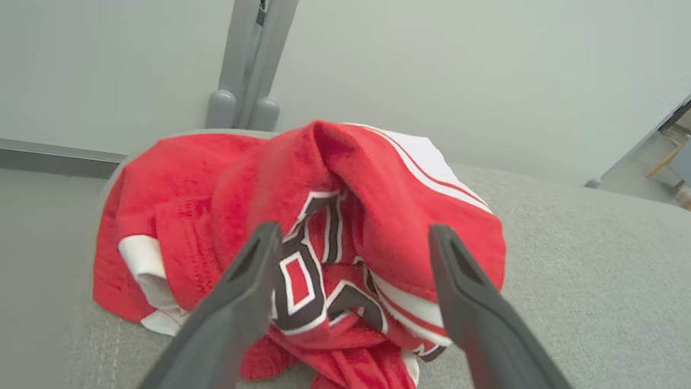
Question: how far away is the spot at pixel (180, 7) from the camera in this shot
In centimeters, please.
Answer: approximately 52.1 cm

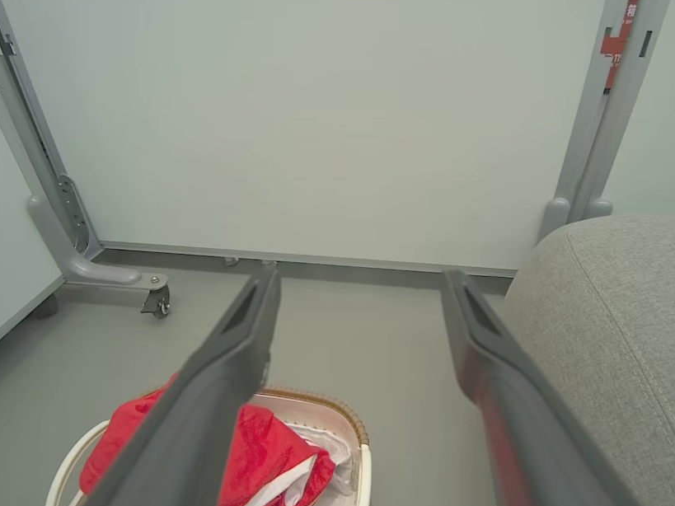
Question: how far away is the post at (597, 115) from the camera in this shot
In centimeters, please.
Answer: approximately 64.3 cm

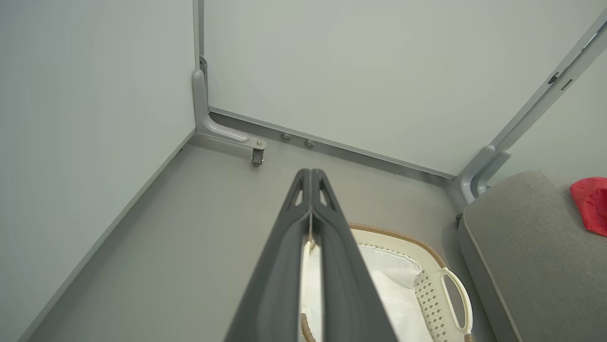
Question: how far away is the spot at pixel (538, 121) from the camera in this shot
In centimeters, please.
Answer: approximately 71.0 cm

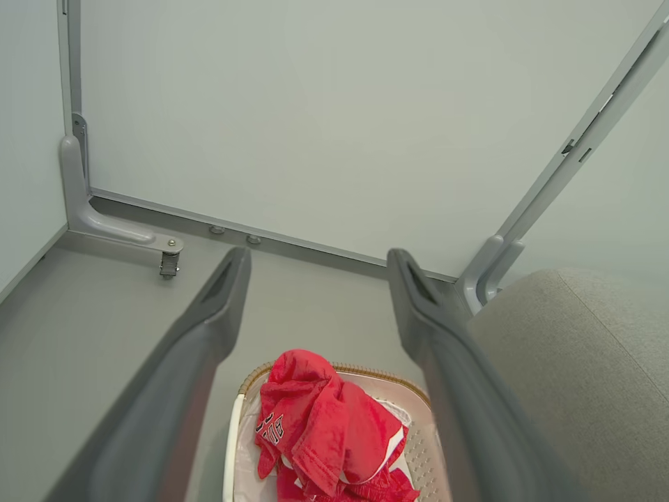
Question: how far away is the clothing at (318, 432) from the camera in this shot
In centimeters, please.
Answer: approximately 33.3 cm

